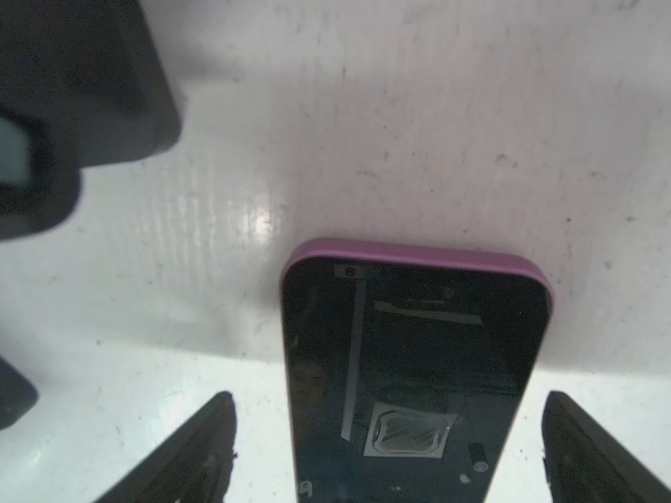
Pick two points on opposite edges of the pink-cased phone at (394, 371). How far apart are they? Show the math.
True size ≈ 7.4 cm
Edges: (285, 371), (532, 371)
Size in the image = 532 - 285 = 247 px
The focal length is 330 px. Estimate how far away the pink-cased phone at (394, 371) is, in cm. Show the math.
Depth = focal length · true size / size in the image = 330 · 7.4 / 247 = 9.9 cm
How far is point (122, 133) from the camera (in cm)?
7.1
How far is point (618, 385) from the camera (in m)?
0.109
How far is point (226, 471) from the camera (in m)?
0.088
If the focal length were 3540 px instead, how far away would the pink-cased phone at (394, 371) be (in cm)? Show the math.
Depth = focal length · true size / size in the image = 3540 · 7.4 / 247 = 106.1 cm
